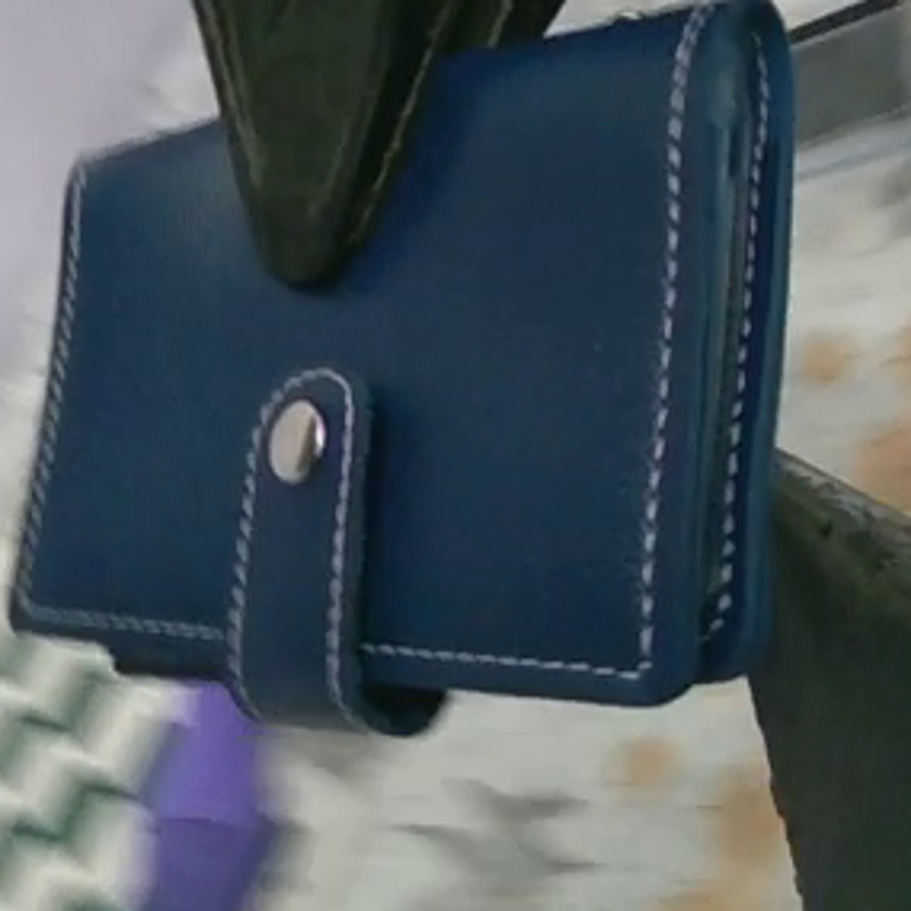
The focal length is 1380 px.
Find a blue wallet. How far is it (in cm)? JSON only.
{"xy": [401, 497], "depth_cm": 15.7}
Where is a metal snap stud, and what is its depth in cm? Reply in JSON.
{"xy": [298, 420], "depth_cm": 16.7}
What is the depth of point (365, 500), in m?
0.160
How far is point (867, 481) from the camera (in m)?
0.408
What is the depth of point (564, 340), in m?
0.146
